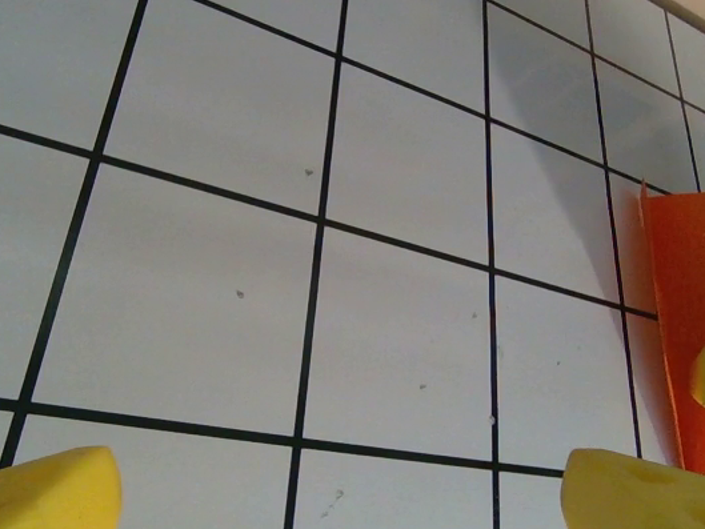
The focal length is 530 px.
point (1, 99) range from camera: 7.9 inches.
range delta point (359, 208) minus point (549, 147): -3.3 inches.
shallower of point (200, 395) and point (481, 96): Point (200, 395).
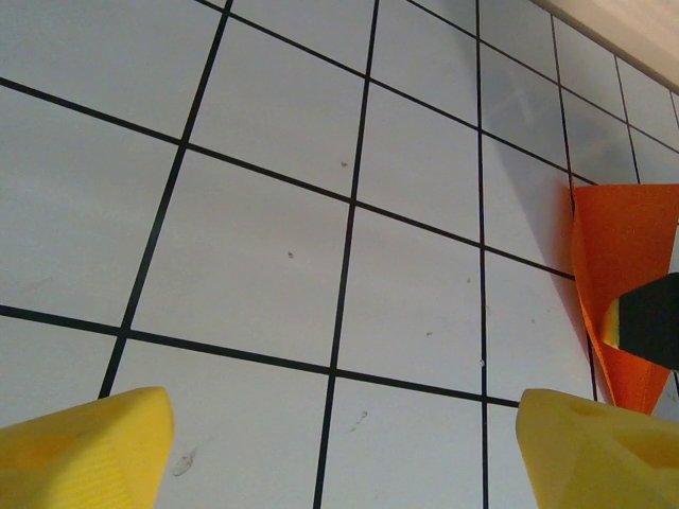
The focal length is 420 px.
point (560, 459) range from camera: 3.1 inches.
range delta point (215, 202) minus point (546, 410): 5.2 inches.
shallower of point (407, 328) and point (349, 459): Point (349, 459).
